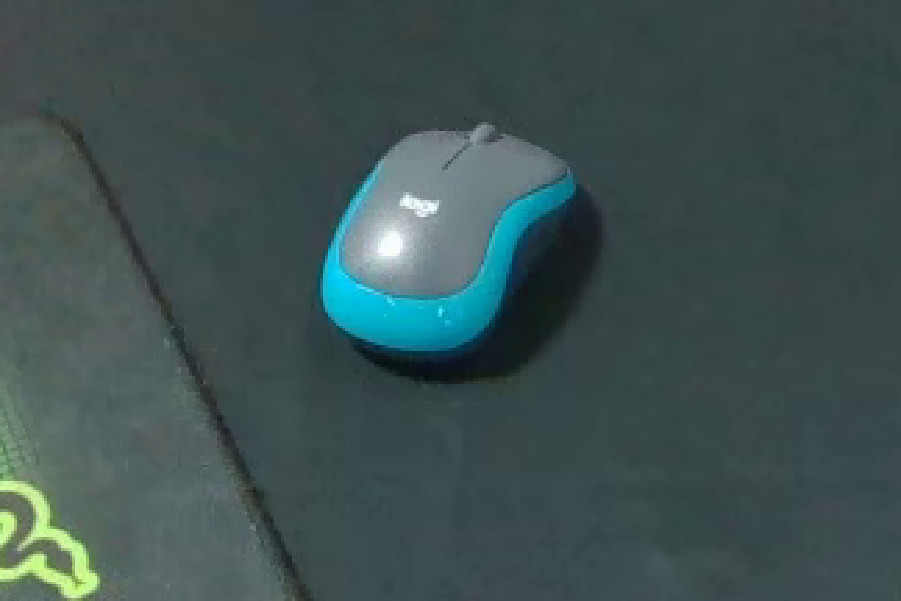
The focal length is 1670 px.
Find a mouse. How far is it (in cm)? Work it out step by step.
Position in the image: (443, 251)
Endpoints: (359, 190), (515, 287)
Span in pixels = sqrt((515 - 359)^2 + (287 - 190)^2) = 184 px
Actual span: about 5.6 cm
Distance from the camera = focal length * actual span / span in pixels = 1670 * 5.6 / 184 = 50.8 cm
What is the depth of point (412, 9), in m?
0.626
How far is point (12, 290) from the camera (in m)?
0.529
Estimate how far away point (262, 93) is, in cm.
59.5
